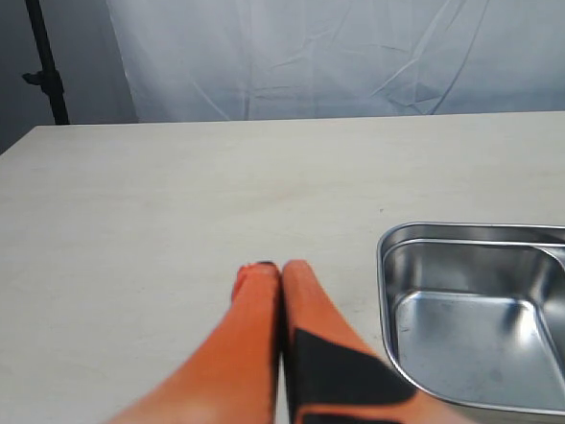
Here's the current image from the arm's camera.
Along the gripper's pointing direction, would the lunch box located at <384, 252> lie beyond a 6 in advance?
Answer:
Yes
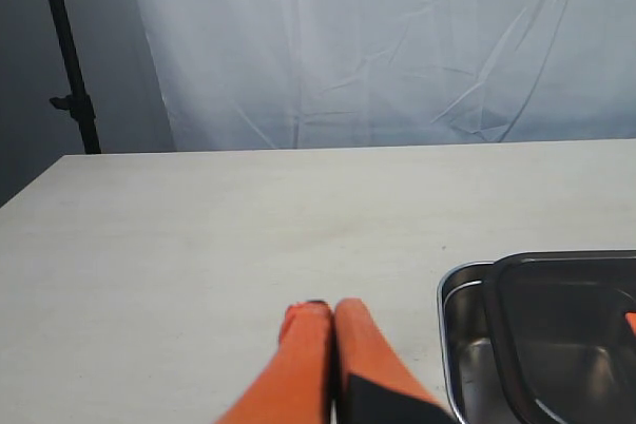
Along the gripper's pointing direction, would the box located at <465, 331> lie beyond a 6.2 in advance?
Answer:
Yes
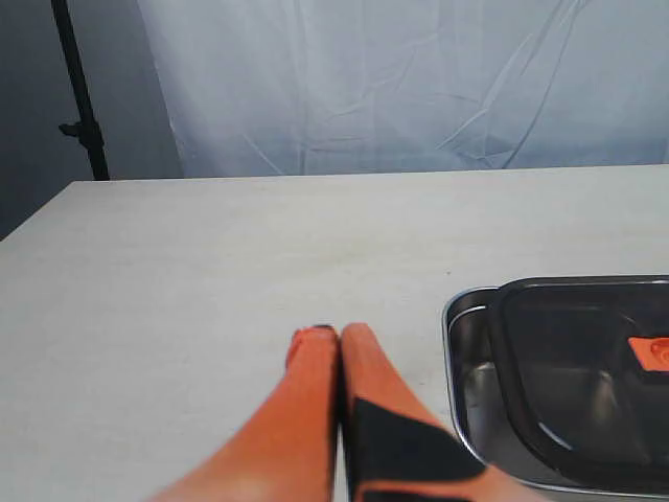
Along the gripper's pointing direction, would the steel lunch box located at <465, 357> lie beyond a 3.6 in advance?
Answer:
Yes
